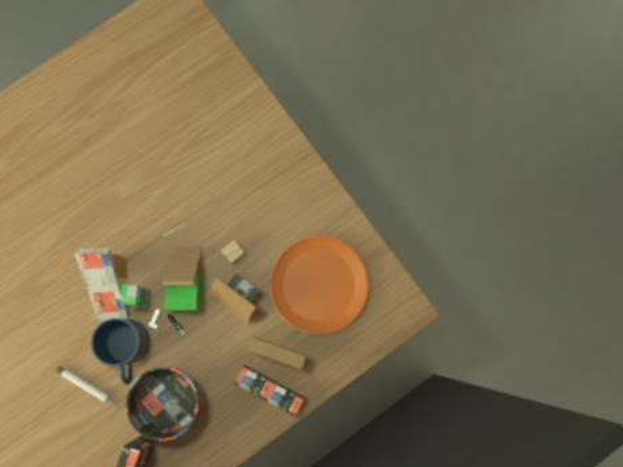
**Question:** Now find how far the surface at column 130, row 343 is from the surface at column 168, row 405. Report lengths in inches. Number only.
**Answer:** 5.5

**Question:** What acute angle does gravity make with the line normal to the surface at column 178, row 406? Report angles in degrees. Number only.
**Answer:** 0

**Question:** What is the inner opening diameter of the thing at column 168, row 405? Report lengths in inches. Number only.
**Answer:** 4.8

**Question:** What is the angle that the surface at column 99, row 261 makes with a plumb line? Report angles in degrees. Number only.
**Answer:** 42

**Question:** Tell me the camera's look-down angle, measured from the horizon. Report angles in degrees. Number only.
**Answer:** 80

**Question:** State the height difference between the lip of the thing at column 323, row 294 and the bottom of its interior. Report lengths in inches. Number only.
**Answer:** 0.4

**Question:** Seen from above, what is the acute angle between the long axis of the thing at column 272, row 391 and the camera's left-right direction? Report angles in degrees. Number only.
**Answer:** 28

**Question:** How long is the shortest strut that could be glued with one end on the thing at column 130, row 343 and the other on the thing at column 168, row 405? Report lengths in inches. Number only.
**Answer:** 0.5

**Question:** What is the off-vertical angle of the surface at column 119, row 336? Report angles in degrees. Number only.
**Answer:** 89

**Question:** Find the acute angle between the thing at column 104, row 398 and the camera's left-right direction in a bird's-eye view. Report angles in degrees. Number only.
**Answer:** 30

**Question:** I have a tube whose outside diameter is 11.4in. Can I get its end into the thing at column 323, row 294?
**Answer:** No

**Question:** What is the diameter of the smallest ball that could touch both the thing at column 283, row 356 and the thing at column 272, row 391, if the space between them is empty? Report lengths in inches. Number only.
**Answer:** 1.2

